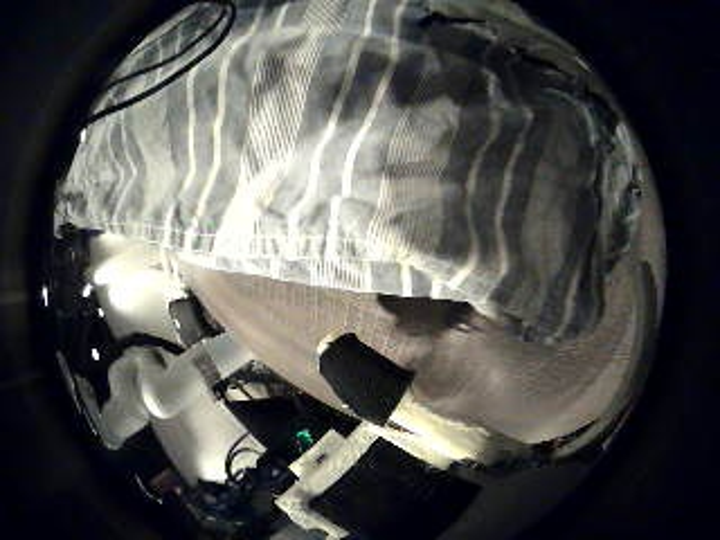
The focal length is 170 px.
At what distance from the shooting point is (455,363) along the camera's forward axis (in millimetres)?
78

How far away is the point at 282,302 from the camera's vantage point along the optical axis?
0.13 metres

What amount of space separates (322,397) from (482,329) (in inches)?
6.41

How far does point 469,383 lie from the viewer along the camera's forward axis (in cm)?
7.6

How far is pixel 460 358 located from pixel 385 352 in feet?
0.14

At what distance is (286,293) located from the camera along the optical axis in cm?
12.6

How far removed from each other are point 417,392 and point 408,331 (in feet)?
0.17

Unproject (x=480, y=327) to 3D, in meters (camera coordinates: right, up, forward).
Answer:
(0.062, -0.031, 0.069)

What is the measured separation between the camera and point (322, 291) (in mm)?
108

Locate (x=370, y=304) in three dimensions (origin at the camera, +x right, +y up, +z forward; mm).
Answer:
(9, -22, 94)

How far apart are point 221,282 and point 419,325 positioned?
235 mm

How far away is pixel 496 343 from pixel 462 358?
2.0cm

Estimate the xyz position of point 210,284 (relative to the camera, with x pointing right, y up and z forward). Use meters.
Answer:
(-0.228, -0.030, 0.218)

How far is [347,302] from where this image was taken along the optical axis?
0.332ft

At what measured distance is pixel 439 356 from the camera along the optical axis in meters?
0.08

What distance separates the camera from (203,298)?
0.864 feet

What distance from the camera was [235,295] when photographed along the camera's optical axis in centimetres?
17.6

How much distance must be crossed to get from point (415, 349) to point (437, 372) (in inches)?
0.85

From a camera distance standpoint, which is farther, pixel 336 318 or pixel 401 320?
pixel 336 318
